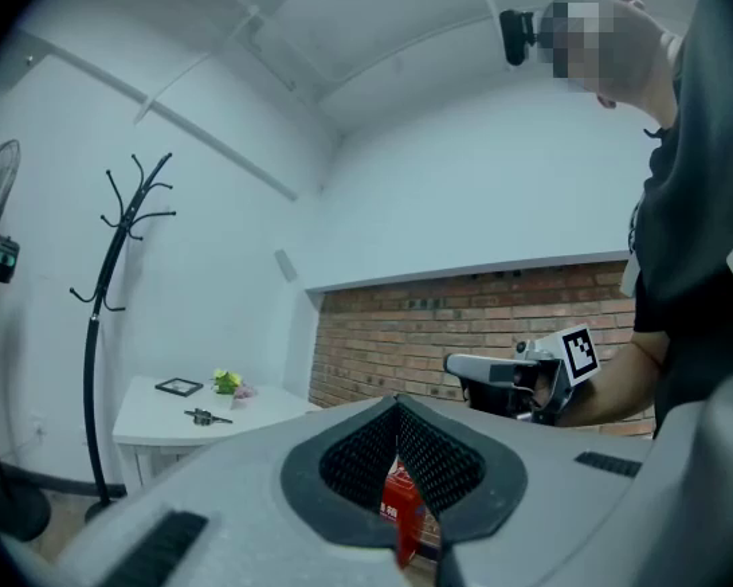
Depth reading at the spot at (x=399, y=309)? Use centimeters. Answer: 104.8 centimetres.
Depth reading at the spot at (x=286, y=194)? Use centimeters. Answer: 143.5 centimetres.
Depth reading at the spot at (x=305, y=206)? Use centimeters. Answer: 148.9 centimetres.
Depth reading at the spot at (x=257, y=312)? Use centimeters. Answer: 124.1 centimetres.
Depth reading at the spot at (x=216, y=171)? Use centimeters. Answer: 103.9 centimetres.
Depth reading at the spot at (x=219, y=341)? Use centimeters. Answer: 103.9 centimetres.
